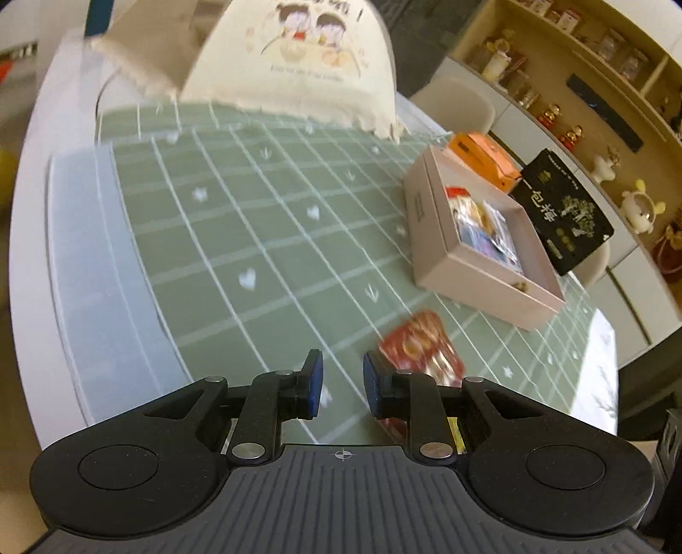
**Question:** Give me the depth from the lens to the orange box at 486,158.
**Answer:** 21.1 inches.

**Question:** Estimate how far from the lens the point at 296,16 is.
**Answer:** 13.8 inches.

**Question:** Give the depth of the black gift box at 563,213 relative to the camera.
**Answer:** 20.8 inches.

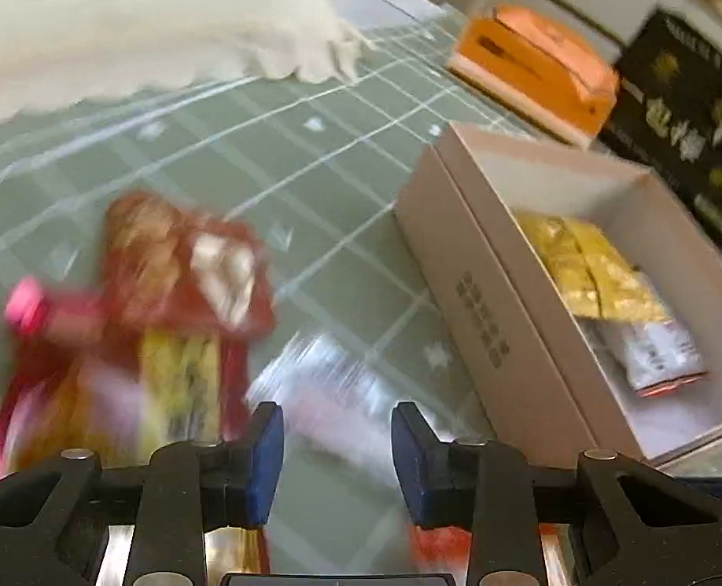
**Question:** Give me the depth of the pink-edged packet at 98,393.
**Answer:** 7.1 inches.

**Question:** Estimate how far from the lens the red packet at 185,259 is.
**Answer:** 9.4 inches.

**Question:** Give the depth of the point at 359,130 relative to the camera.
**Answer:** 15.2 inches.

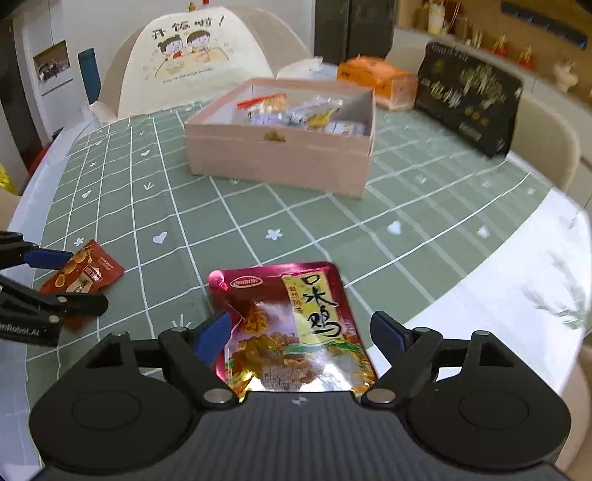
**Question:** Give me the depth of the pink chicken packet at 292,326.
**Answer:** 6.7 inches.

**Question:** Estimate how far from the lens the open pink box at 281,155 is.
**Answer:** 10.0 inches.

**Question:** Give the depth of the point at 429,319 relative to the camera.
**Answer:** 7.1 inches.

